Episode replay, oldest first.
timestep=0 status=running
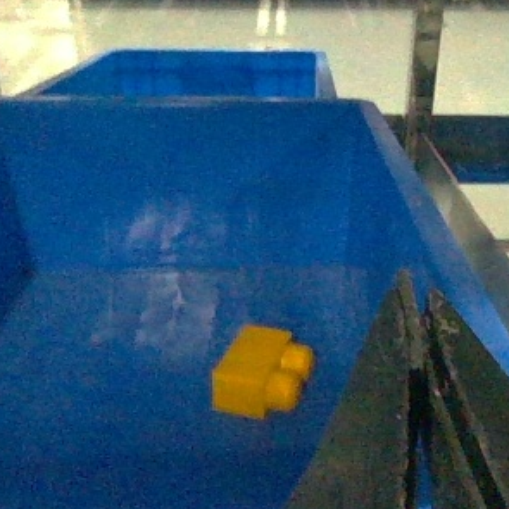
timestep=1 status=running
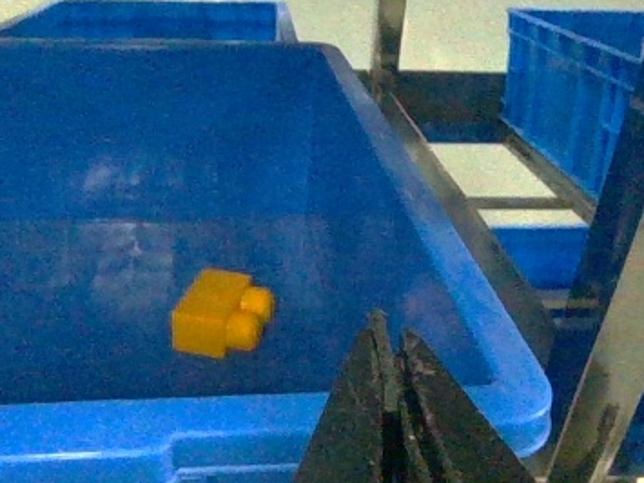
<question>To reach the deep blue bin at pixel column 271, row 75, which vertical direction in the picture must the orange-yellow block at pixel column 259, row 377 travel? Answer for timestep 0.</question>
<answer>up</answer>
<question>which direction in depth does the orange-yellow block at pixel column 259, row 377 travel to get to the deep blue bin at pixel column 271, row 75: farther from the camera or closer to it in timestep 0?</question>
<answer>farther</answer>
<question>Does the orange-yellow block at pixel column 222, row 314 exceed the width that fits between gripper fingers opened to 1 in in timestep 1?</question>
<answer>Yes</answer>
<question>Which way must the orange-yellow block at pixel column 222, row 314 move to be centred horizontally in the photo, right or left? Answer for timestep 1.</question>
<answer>right</answer>
